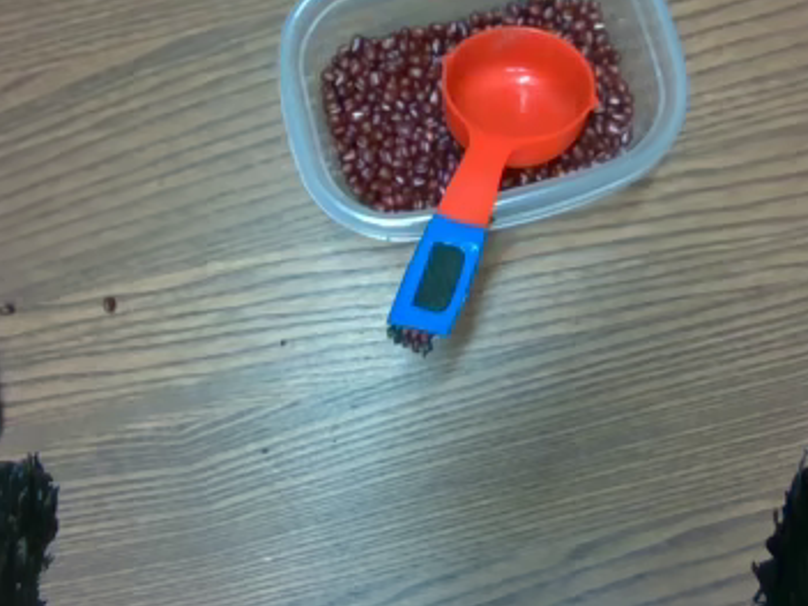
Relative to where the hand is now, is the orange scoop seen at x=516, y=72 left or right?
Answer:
right
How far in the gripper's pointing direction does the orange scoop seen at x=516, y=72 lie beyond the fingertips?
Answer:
26.9 cm
